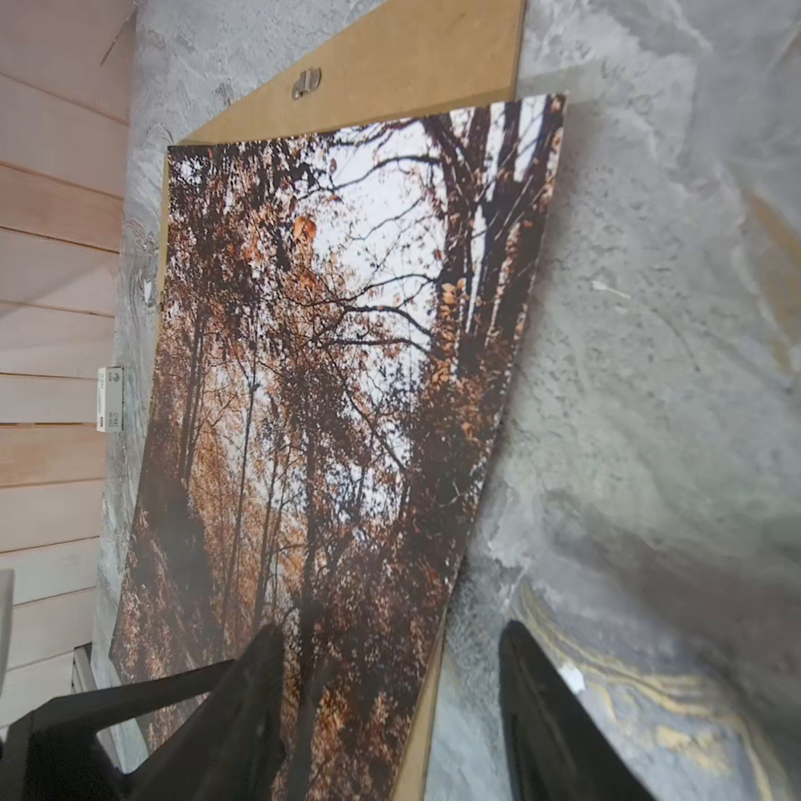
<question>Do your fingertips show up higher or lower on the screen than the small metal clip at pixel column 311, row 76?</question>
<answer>Lower</answer>
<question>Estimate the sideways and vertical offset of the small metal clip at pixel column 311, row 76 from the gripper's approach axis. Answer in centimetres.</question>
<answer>3.1 centimetres left; 11.5 centimetres up</answer>
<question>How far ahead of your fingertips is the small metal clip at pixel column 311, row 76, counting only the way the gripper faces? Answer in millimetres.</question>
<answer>169 millimetres</answer>
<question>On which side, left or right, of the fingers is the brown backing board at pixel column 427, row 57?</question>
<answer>Right</answer>
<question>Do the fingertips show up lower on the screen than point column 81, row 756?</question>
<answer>No</answer>
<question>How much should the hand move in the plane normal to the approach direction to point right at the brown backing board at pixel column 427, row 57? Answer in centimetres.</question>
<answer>1.5 centimetres right; 11.4 centimetres up</answer>
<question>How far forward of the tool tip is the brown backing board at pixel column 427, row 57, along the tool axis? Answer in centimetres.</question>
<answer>11.6 centimetres</answer>
